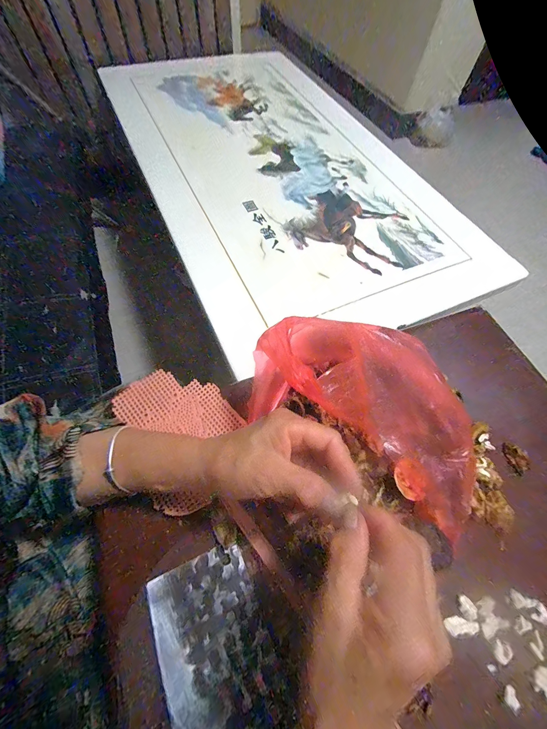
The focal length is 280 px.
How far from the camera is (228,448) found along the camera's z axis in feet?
0.701

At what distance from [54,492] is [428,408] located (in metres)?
0.361

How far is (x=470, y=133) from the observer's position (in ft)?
5.014

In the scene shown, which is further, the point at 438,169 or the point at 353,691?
the point at 438,169

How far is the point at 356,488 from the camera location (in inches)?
7.88

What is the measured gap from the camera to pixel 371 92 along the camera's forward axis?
1.548 meters

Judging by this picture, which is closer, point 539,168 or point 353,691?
point 353,691

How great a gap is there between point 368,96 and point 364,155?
1.280 meters

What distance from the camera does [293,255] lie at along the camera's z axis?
0.564 m

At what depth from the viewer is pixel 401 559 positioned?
0.518 feet

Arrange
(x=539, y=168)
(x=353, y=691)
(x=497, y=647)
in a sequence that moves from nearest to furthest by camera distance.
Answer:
(x=353, y=691) < (x=497, y=647) < (x=539, y=168)

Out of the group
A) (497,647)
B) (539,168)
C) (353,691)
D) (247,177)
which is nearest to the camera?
(353,691)

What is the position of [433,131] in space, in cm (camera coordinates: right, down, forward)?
(89.2, -130.4, 157.5)

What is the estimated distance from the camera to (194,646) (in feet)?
0.798

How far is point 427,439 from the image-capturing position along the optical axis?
0.284 m

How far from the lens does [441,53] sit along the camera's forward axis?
137.2cm

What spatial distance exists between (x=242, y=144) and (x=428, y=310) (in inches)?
24.62

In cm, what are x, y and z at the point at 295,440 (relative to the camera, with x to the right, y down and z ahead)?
(1.7, 5.7, 21.0)

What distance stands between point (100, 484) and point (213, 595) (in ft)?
0.486

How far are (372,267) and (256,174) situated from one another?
37.9 cm

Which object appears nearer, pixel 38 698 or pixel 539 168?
pixel 38 698

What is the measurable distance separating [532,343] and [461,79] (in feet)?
4.716

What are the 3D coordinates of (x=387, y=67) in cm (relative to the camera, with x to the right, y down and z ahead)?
(59.4, -154.8, 147.0)
